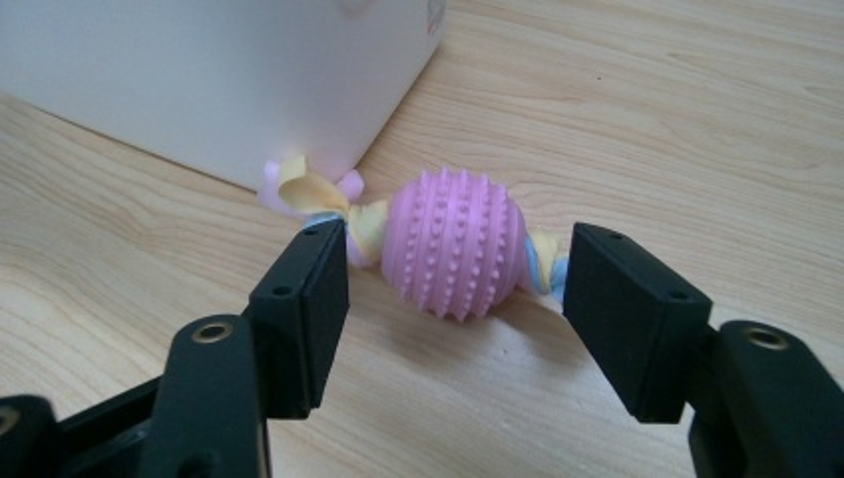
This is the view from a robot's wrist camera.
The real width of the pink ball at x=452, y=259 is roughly 0.050m.
